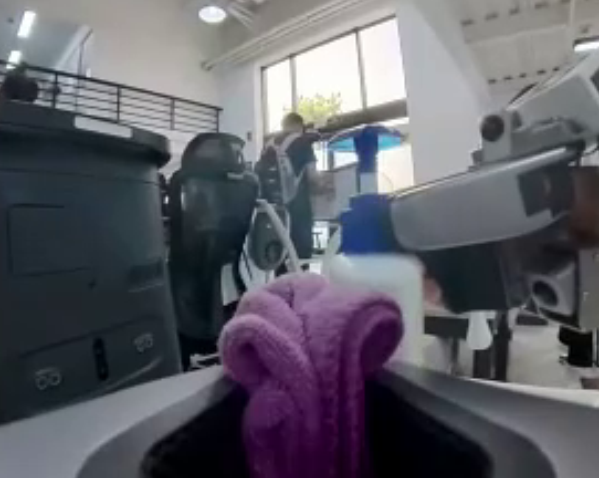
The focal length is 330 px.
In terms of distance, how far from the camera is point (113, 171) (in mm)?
643

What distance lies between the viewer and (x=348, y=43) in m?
5.378

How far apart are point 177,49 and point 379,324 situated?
732.6 centimetres

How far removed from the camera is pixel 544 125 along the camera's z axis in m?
0.152

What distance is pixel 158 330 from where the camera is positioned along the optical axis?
2.496ft

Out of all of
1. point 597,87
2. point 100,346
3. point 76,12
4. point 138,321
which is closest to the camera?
point 597,87

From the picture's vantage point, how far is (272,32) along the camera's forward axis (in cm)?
548.2

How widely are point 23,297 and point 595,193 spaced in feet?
2.336

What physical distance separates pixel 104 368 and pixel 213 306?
632mm

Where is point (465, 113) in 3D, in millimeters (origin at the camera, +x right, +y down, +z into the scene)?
(2304, -1692, 4138)

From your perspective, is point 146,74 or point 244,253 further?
point 146,74

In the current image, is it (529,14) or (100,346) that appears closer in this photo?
(100,346)

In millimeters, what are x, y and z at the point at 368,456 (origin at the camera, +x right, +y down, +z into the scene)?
(21, 68, 94)

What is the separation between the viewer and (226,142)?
1218mm

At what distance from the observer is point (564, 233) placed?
15.2 cm

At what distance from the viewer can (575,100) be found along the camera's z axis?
13.3 cm

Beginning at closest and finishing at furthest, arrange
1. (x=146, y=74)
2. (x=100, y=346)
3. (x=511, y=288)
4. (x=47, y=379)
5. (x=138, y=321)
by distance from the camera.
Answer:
1. (x=511, y=288)
2. (x=47, y=379)
3. (x=100, y=346)
4. (x=138, y=321)
5. (x=146, y=74)

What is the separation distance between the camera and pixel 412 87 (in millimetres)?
4500

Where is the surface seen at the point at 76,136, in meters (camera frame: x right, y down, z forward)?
(-0.407, -0.179, 0.522)

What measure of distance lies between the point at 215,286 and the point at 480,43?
3.319m

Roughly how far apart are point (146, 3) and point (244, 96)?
2.670 m

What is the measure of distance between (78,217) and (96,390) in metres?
0.343

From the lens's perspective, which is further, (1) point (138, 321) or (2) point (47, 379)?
(1) point (138, 321)
